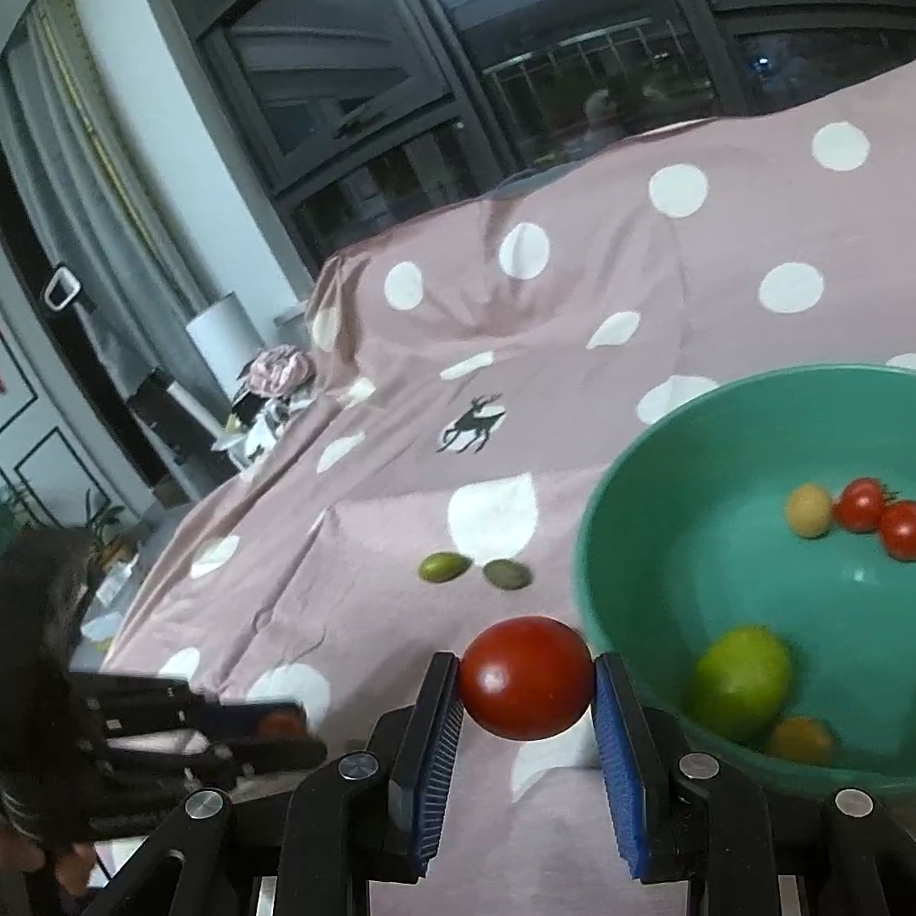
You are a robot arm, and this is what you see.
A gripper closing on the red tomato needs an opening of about 3.0 cm.
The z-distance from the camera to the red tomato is 10.7 cm.
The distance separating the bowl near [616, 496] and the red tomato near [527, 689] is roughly 13.1 cm.
